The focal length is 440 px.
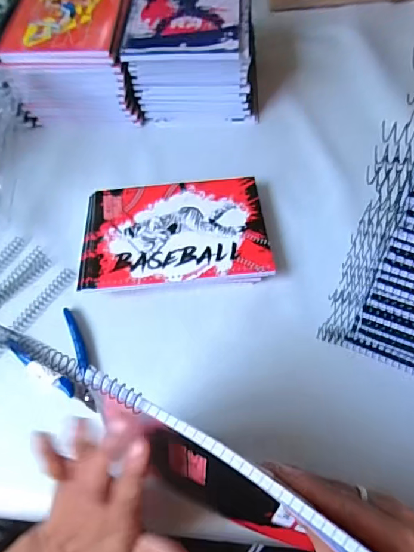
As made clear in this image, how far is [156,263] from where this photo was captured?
0.481m

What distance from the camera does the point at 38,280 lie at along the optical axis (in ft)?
1.644

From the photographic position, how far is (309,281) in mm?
483

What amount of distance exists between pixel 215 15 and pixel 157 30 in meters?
0.080

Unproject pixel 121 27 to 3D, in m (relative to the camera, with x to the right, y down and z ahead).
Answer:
(-0.114, -0.329, 0.590)

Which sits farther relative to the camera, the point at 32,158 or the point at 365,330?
the point at 32,158

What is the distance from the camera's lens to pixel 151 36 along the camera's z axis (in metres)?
0.576

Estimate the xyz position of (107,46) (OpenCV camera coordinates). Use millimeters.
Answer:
(-129, -298, 575)

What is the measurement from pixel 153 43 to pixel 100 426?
49.1 centimetres

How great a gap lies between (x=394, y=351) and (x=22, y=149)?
531mm

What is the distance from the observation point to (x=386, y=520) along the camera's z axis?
0.246 metres

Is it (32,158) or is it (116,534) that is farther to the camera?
(32,158)

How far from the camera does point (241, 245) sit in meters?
0.490

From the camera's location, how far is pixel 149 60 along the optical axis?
56.7cm

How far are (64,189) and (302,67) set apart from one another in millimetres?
420

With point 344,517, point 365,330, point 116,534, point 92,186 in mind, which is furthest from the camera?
point 92,186

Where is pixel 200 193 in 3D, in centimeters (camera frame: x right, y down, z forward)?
(-0.8, -10.0, 53.8)

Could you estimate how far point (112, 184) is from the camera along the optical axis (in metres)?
0.585

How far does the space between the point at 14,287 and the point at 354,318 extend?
37.1 centimetres

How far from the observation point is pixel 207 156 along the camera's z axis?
2.018ft

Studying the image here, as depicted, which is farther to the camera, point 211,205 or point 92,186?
point 92,186

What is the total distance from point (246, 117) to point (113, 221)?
0.265 m

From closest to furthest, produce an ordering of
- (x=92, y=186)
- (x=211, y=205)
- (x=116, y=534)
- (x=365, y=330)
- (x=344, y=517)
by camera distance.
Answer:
(x=344, y=517)
(x=116, y=534)
(x=365, y=330)
(x=211, y=205)
(x=92, y=186)
